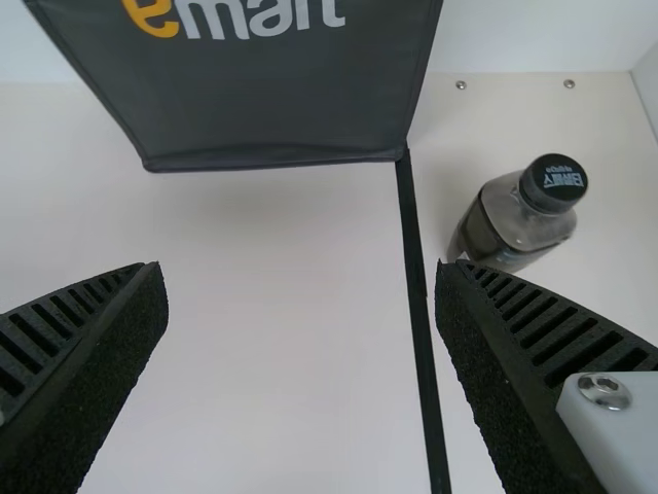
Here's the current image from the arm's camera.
What's the distance between point x=323, y=156 and the coffee bottle at x=519, y=214? Tell me briefly.
Answer: Close to 22.9 cm.
What's the distance between point x=454, y=210 and point x=419, y=320? Tell me briefly.
Answer: Close to 13.1 cm.
What's the distance between point x=377, y=225 and point x=148, y=58? Tell me briefly.
Answer: Close to 26.1 cm.
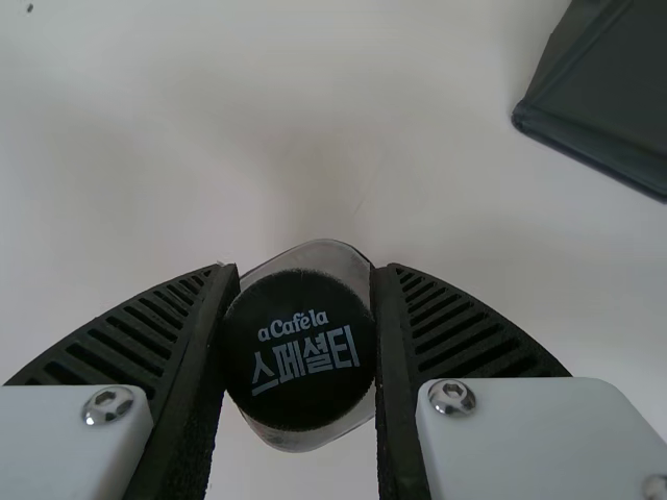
What's the distance between the black cap at x=299, y=349 and point x=597, y=339? Tell me briefly.
Answer: Close to 24.7 cm.
What's the distance between point x=166, y=144 and point x=562, y=18? Tell me briefly.
Answer: Close to 29.1 cm.
What's the distance between point x=44, y=279 and point x=493, y=388? Tell me briefly.
Answer: Close to 30.1 cm.
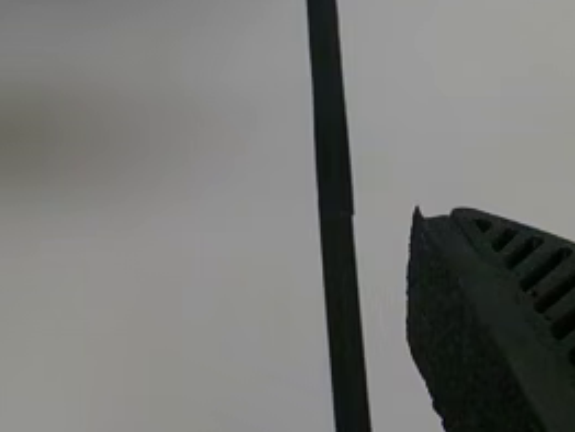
What's the distance between point x=152, y=297 and point x=99, y=44? Tell me briefly.
Answer: Close to 15.8 cm.
What's the distance between point x=93, y=101 and point x=119, y=283? Tell me briefly.
Answer: Close to 11.0 cm.
What's the distance between point x=172, y=415 and point x=106, y=75? Tell me briefly.
Answer: Close to 19.7 cm.
